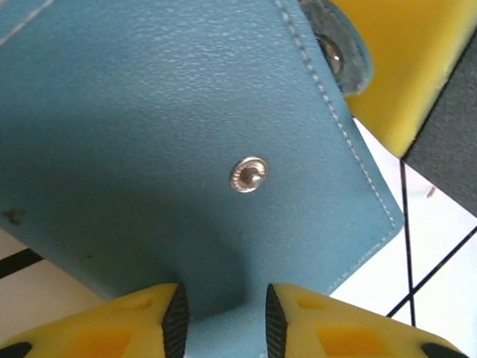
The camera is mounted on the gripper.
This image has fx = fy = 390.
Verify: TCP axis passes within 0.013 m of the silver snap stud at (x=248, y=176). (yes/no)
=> No.
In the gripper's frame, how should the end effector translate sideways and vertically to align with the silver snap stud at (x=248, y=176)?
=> Right by 0.005 m / up by 0.030 m.
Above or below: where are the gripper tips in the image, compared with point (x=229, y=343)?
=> Above.
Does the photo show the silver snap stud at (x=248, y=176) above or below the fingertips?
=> Above.
